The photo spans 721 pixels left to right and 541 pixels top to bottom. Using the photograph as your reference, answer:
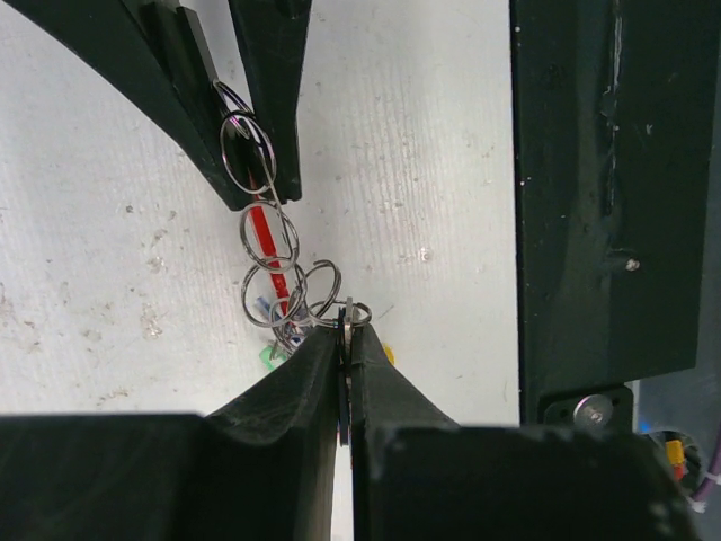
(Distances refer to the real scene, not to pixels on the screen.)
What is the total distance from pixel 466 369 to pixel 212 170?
0.761ft

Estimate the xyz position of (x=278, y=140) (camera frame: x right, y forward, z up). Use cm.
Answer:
(-2.4, 14.4, 3.8)

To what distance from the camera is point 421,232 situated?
295mm

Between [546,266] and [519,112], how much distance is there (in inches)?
3.87

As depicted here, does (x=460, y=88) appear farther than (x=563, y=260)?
No

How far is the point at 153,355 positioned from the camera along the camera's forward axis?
28.5 cm

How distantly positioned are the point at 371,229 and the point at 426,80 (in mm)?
89

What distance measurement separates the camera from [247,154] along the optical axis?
0.488 ft

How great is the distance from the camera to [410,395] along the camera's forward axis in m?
0.09

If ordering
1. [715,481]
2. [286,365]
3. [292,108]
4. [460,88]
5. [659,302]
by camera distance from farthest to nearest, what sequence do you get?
[715,481]
[659,302]
[460,88]
[292,108]
[286,365]

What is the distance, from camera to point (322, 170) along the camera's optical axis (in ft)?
0.91

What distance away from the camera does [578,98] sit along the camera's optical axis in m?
0.29

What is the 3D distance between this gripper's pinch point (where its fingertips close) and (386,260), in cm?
14.9

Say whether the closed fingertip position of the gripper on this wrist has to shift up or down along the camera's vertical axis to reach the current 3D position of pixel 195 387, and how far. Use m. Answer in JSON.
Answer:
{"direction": "down", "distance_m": 0.052}

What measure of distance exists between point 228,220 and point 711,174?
12.22 inches

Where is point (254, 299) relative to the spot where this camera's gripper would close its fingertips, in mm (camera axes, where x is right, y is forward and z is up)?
(-58, 138, 2)

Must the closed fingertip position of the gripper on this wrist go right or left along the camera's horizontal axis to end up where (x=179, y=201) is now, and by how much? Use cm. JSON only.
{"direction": "left", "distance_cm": 9.5}

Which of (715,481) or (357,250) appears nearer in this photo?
(357,250)

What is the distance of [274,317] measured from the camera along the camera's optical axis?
0.951ft

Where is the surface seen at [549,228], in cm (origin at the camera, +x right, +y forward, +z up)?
(12.0, 30.7, 2.7)

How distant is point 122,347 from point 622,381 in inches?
13.08

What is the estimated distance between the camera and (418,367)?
1.037ft

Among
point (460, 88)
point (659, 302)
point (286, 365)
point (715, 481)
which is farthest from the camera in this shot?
point (715, 481)

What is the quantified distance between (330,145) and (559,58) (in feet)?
0.47

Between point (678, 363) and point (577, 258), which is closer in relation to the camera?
point (577, 258)

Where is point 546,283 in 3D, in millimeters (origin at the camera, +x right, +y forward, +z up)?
(122, 316, -8)

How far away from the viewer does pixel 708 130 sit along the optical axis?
0.31m
